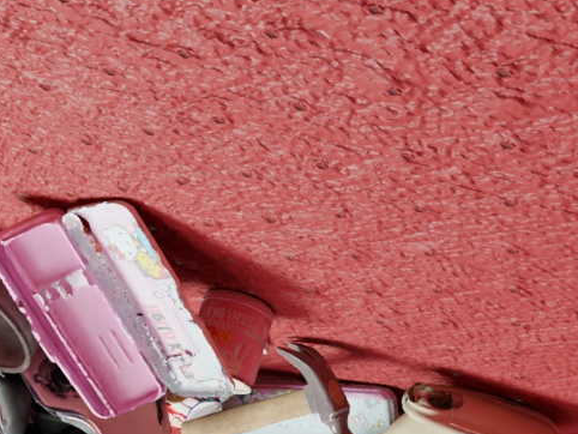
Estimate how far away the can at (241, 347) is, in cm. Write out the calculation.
Edge pixels: (235, 290), (235, 395)
Real size ≈ 9.3 cm
Size in the image = 395 - 290 = 105 px
Focal length ≈ 1100 px
Depth = focal length · real size / size in the image = 1100 · 9.3 / 105 = 97.4 cm
